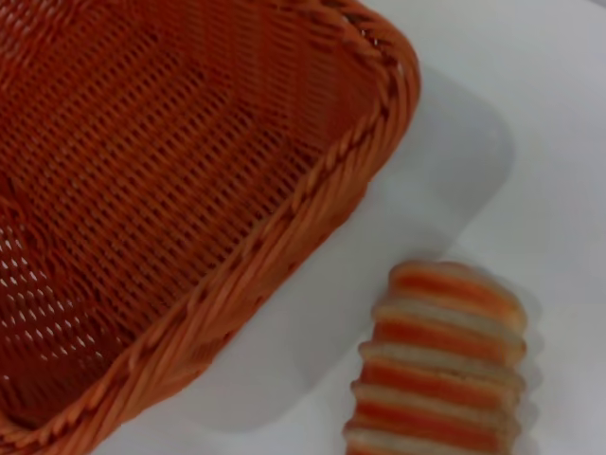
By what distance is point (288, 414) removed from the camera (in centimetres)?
24.8

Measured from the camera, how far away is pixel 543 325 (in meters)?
0.235

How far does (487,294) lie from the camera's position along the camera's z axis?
0.227 metres

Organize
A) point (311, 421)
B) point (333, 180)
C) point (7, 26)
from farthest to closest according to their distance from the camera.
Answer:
1. point (7, 26)
2. point (311, 421)
3. point (333, 180)

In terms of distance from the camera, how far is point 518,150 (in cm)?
26.6

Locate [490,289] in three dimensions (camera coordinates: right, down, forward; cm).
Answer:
(7.1, 2.4, 22.8)

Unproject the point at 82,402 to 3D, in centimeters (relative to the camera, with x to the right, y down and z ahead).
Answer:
(-6.7, 5.1, 17.0)

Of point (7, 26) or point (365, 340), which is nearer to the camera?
point (365, 340)

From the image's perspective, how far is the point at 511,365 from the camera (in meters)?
0.221

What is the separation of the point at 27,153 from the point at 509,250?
10.43 inches

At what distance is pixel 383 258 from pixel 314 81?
84 millimetres

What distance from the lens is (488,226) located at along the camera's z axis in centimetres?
25.6

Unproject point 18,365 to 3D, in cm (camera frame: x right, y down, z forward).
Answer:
(-11.2, 5.2, 22.3)

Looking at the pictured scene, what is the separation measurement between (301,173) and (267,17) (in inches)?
2.88

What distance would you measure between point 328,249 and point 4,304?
144 millimetres

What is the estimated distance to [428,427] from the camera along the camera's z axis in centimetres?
21.3

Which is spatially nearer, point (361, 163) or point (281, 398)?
point (361, 163)

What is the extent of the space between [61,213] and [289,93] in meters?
0.144

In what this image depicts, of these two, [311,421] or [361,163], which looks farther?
[311,421]

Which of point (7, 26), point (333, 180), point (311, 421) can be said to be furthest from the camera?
point (7, 26)

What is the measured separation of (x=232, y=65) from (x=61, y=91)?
0.379 feet

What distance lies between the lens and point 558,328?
0.765 feet

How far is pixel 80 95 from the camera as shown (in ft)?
1.098
